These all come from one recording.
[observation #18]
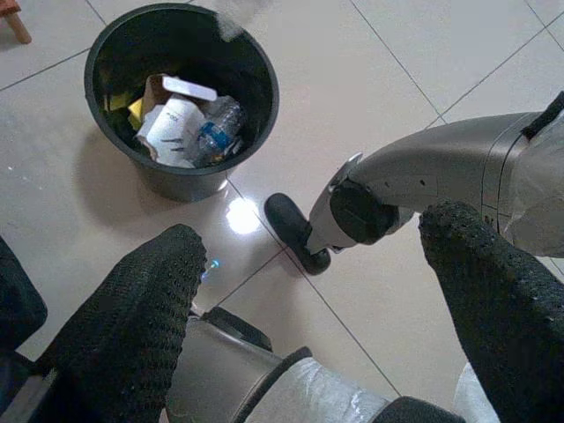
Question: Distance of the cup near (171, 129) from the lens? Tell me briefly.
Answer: Roughly 22.1 inches from the viewpoint.

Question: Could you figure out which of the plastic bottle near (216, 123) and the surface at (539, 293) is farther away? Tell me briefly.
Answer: Farther: the plastic bottle near (216, 123)

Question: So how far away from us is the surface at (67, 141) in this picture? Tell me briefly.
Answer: I'd say 25.7 inches.

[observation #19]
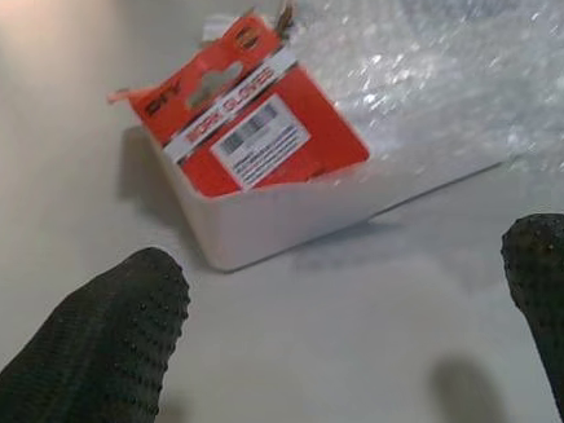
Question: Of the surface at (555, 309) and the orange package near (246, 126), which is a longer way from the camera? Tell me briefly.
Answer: It's the orange package near (246, 126).

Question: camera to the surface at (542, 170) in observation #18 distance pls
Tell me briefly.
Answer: Estimated at 7.8 inches.

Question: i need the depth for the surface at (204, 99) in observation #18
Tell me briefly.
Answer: I'd say 23.1 inches.

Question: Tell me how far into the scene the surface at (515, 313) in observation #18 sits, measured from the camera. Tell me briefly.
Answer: Roughly 2.6 inches.

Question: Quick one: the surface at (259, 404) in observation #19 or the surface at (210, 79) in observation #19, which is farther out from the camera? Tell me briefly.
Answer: The surface at (210, 79) in observation #19, by depth.

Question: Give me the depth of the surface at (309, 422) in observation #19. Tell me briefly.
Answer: Depth: 5.0 inches.

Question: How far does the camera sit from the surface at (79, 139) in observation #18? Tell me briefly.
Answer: Close to 25.9 inches.

